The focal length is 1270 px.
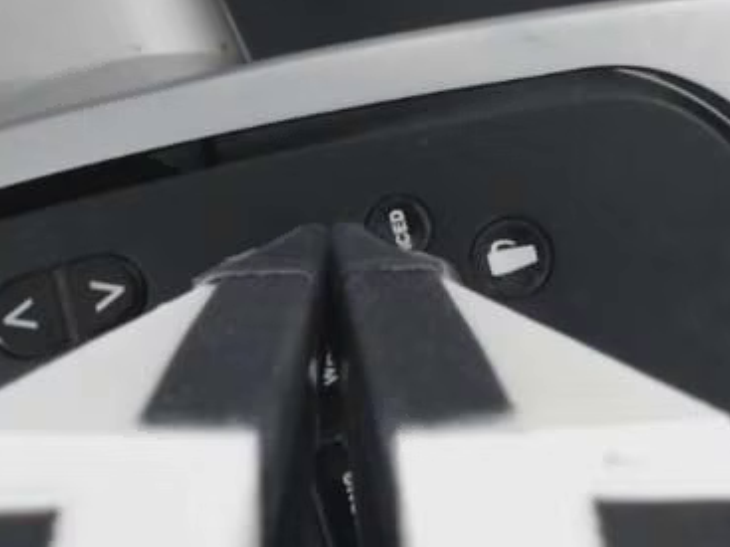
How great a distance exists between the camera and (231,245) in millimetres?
170

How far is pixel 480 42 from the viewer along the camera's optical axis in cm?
17.6

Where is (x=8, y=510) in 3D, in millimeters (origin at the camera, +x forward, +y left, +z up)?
(62, 17, -12)

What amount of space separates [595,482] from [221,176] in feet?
0.371

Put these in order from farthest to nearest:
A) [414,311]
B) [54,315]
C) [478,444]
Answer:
[54,315] → [414,311] → [478,444]

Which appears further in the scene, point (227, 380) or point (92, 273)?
point (92, 273)

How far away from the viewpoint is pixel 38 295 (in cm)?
16.9

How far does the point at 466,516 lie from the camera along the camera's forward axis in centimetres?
6.3

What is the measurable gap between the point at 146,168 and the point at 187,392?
4.03 inches

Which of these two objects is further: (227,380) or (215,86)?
(215,86)

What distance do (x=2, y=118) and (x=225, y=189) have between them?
40 millimetres

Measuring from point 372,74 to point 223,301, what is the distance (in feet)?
0.278

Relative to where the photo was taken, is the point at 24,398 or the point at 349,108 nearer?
the point at 24,398

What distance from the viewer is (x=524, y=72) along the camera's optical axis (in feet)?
0.575

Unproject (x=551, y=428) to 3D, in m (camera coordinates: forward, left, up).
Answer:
(0.070, -0.010, -0.008)

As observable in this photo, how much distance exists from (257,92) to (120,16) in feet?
0.115

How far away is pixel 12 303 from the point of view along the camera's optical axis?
169 mm

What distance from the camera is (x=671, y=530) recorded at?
62mm

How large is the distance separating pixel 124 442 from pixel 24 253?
0.108m

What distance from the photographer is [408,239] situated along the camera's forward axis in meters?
0.170

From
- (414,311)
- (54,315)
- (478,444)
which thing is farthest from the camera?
(54,315)

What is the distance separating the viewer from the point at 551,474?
6.6 cm

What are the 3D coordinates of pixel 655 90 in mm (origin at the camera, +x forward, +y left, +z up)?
(176, -40, 25)
